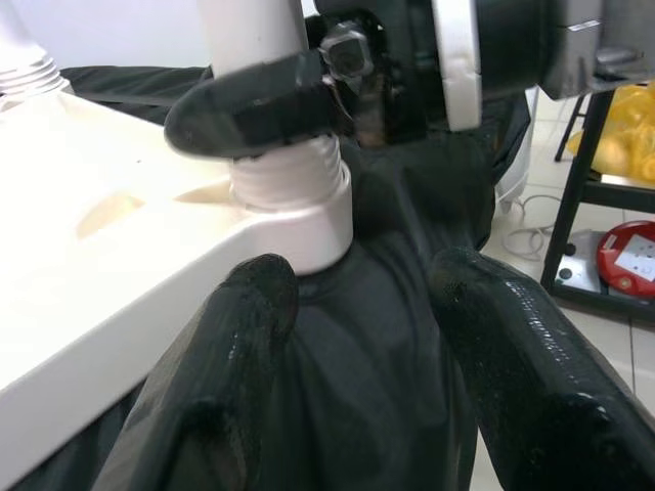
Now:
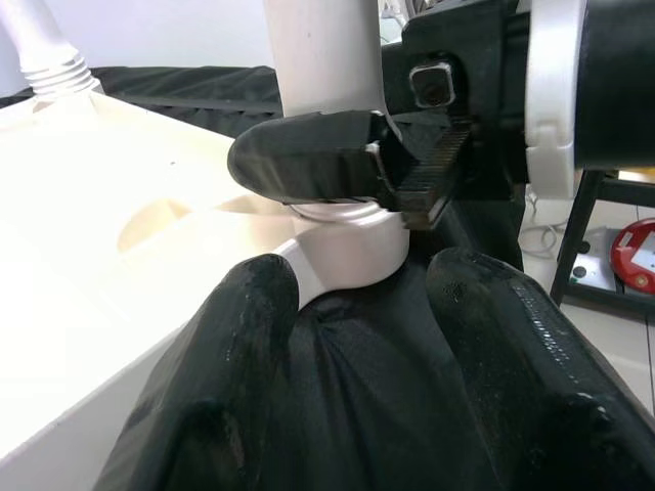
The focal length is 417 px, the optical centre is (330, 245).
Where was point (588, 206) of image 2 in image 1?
[573, 208]
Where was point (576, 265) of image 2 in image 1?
[562, 267]
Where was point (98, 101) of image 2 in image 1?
[67, 101]
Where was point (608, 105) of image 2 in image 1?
moved
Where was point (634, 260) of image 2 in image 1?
[617, 262]
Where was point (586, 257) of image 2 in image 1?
[572, 259]
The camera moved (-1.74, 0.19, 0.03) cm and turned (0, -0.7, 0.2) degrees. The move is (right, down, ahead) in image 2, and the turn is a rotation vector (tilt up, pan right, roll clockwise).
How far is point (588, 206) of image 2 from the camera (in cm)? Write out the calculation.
Same point in image 1: (573, 208)
Lens distortion: small
Corrected for the turn = (573, 208) rotated by (0, 0.7, -0.2) degrees = (580, 207)
Shift in x = 580 − 588 = -8 px, too small to triangulate
Depth by eye ≈ 73.2 cm
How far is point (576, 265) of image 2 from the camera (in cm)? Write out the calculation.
Same point in image 1: (562, 267)
Lens distortion: small
Corrected for the turn = (562, 267) rotated by (0, 0.7, -0.2) degrees = (569, 266)
Shift in x = 569 − 576 = -7 px, too small to triangulate
Depth by eye ≈ 87.5 cm
